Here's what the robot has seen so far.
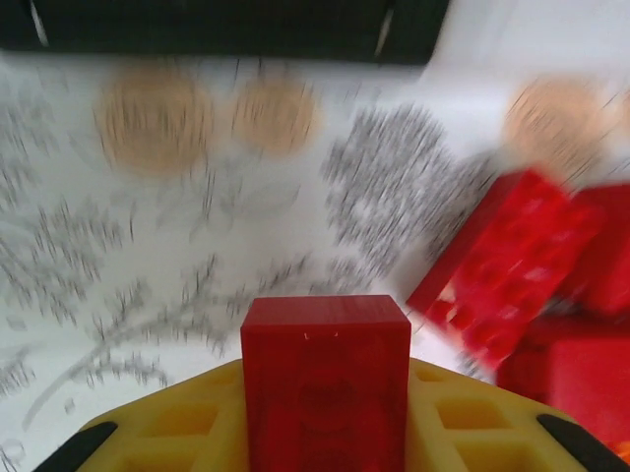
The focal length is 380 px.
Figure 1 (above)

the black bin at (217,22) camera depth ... 9.9 cm
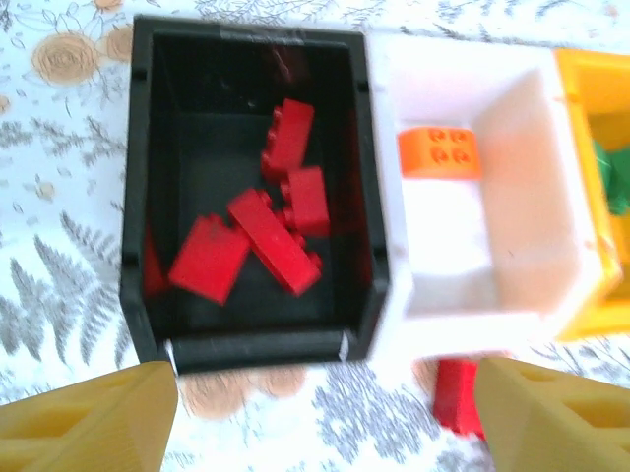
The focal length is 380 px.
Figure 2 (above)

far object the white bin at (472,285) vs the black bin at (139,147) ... the white bin
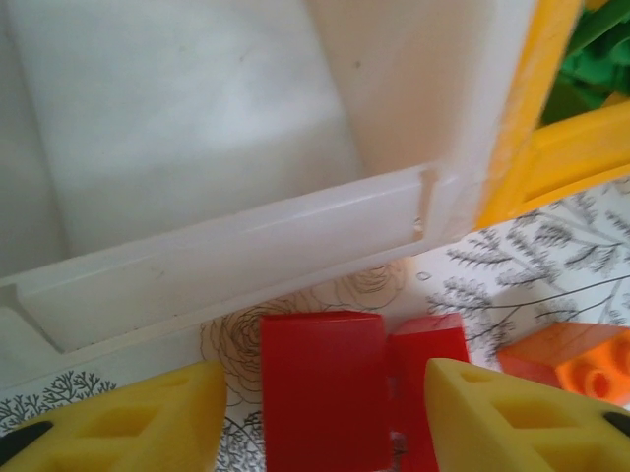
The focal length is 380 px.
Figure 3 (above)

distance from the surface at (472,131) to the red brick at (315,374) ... 6.8 cm
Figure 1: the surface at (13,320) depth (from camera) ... 13.1 cm
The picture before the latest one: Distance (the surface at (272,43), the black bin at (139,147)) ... 8.9 cm
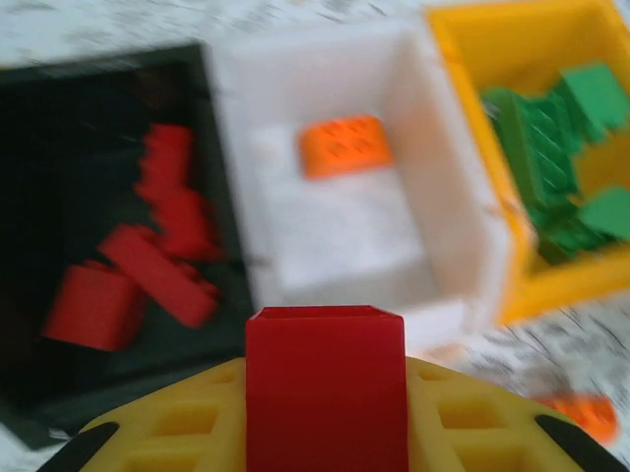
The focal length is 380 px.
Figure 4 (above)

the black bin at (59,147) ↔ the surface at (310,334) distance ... 23.0 cm
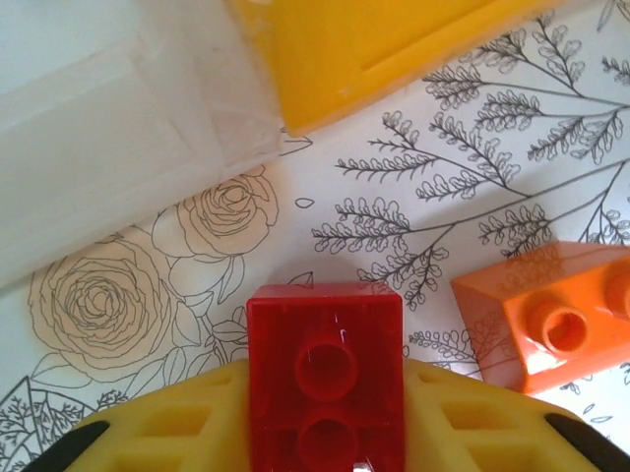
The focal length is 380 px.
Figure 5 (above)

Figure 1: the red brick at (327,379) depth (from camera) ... 7.0 cm
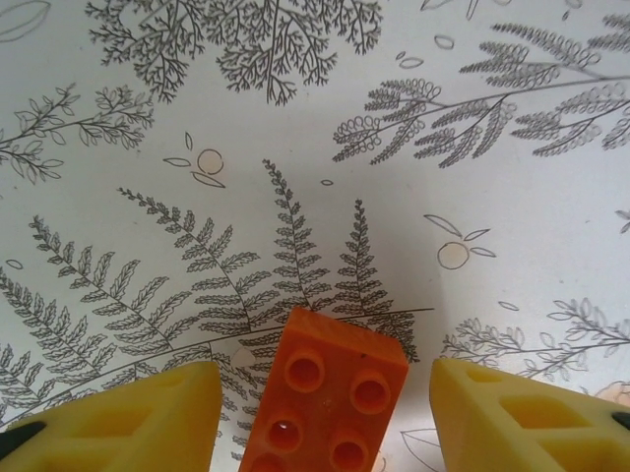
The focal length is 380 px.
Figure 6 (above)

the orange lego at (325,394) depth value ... 9.2 cm
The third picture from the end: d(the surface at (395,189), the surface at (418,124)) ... 5.3 cm
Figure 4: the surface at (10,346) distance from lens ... 16.8 cm
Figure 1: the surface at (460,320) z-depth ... 12.2 cm
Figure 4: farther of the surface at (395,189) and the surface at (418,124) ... the surface at (395,189)
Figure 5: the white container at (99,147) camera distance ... 6.2 cm
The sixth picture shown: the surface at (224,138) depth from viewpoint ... 10.8 cm
